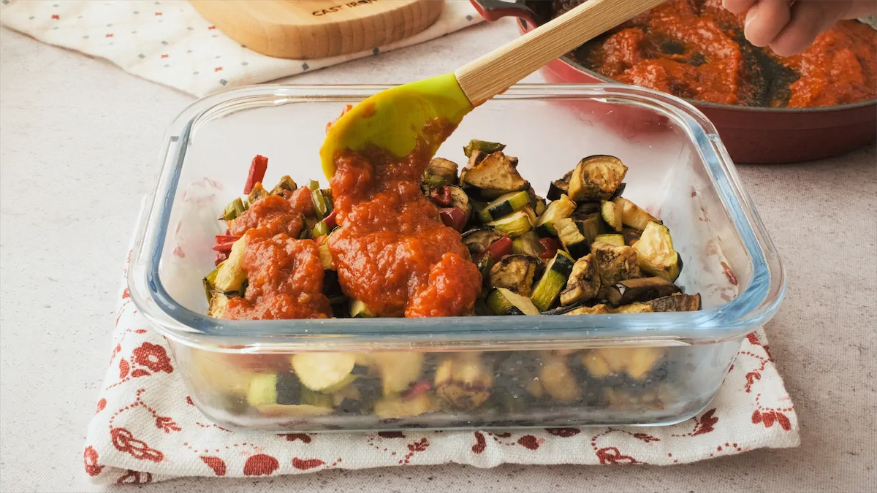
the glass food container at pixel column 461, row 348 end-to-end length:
23.5 cm
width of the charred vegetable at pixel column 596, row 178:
2.5 cm
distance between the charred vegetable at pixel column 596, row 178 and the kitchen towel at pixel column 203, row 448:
19.0 cm
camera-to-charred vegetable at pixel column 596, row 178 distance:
47.6 cm
